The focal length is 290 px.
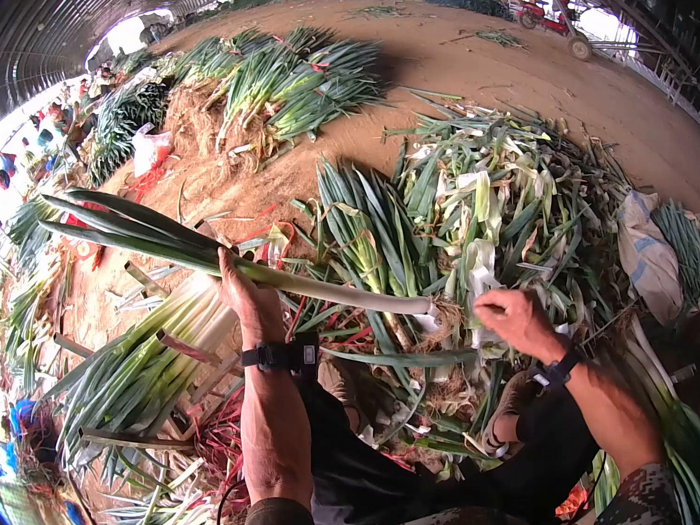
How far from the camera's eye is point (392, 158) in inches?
50.51

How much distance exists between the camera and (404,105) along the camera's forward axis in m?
1.55

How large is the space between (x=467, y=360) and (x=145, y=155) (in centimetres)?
215.2

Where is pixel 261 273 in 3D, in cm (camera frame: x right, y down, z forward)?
(-13.4, 1.7, 42.5)

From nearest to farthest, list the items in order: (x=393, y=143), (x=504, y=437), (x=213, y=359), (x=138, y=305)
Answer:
(x=504, y=437), (x=213, y=359), (x=138, y=305), (x=393, y=143)

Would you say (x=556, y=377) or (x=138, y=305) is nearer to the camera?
(x=556, y=377)

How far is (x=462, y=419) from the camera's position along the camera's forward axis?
0.70 meters

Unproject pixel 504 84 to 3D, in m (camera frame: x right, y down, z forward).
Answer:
(1.215, -1.431, 1.736)

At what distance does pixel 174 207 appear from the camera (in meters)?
1.35

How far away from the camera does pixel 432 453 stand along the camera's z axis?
67.2 cm

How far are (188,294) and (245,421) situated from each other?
562mm

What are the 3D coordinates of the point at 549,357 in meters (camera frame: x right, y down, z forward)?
(0.252, 0.122, 0.287)

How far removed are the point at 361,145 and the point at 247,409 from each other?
1.33m

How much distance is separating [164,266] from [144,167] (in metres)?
0.92

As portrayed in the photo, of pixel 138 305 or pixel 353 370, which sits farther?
pixel 138 305

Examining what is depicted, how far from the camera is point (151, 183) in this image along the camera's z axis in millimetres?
1505

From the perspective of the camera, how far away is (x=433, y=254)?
933 millimetres

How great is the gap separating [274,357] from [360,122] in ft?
4.75

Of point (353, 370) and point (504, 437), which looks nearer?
point (504, 437)

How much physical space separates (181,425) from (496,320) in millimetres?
1020

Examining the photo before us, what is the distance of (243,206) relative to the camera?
4.096 feet

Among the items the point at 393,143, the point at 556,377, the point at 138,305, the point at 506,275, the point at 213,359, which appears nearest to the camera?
the point at 556,377

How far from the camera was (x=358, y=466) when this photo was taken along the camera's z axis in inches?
12.98
